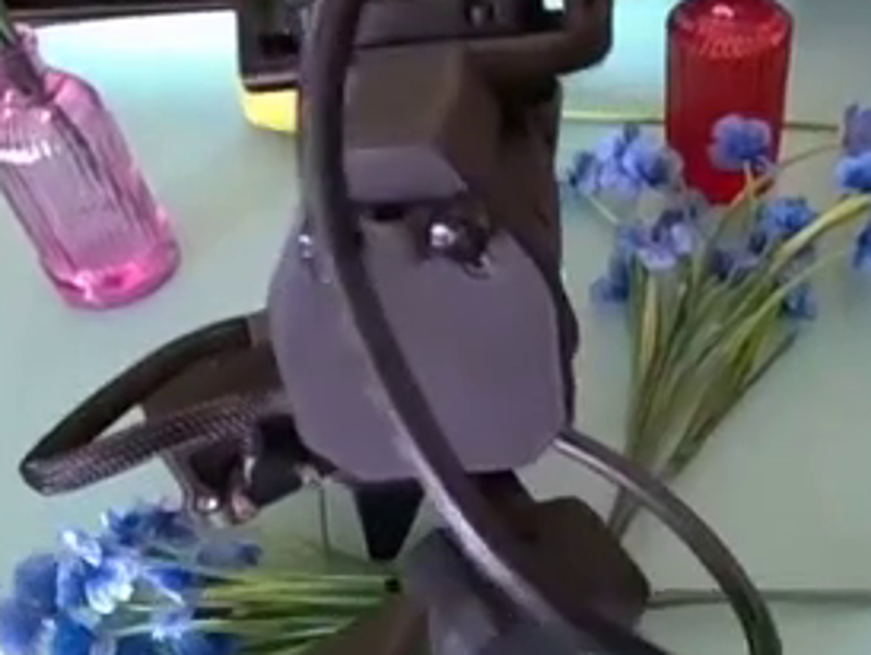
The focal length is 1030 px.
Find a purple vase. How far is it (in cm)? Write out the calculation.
Position in the image: (49, 144)
Edges: (7, 199), (121, 137)
Size in the image = sqrt((121 - 7)^2 + (199 - 137)^2) = 130 px
Physical size: about 5.7 cm
Distance from the camera = focal length * physical size / size in the image = 1030 * 5.7 / 130 = 45.2 cm
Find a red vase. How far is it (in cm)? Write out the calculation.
Position in the image: (729, 23)
Edges: (670, 60), (787, 66)
Size in the image = sqrt((787 - 670)^2 + (66 - 60)^2) = 117 px
Physical size: about 5.5 cm
Distance from the camera = focal length * physical size / size in the image = 1030 * 5.5 / 117 = 48.4 cm
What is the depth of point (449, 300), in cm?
19.3
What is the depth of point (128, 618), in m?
0.341
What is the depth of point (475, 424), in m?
0.208
